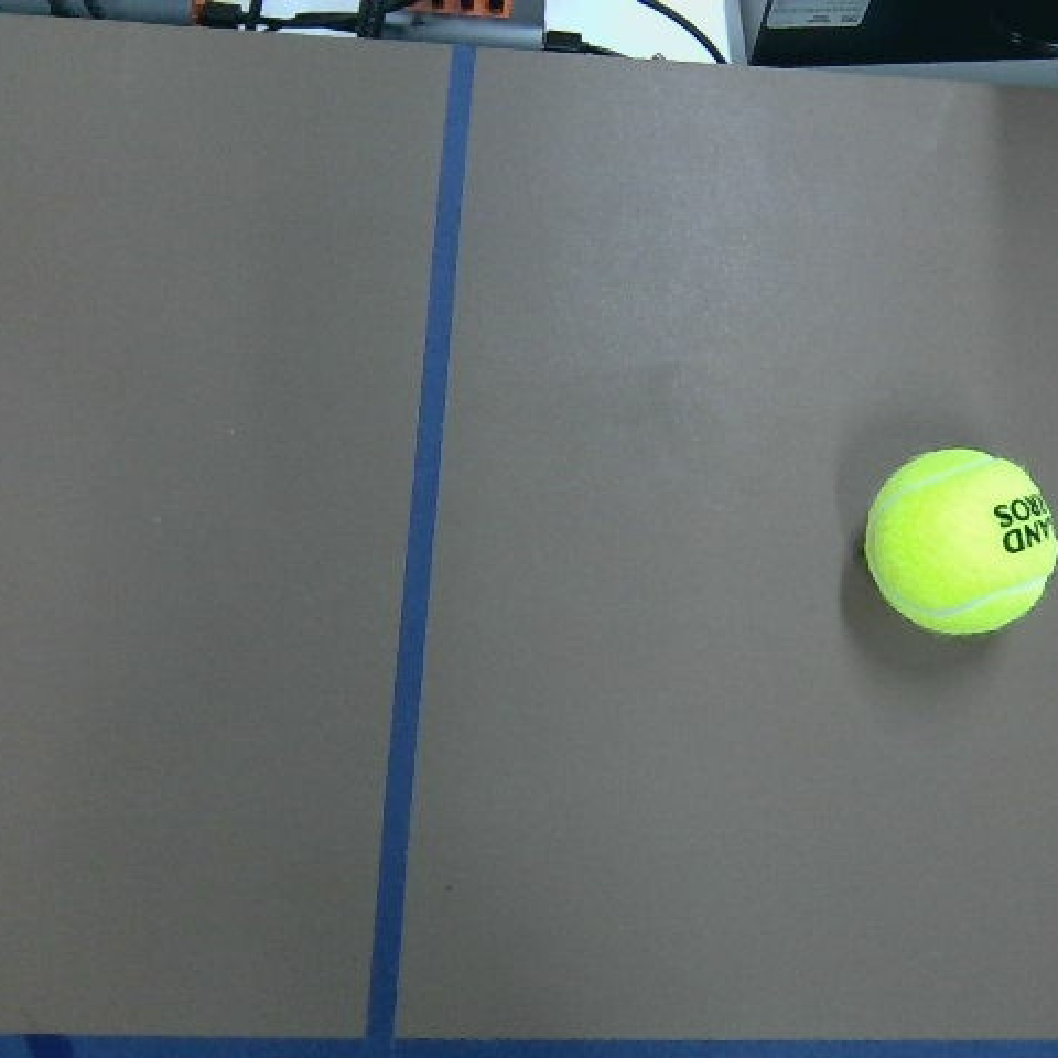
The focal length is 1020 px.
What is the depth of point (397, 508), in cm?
39.9
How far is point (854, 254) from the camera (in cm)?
43.2
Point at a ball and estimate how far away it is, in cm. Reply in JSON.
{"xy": [959, 530], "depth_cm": 35.0}
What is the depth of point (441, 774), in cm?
38.3
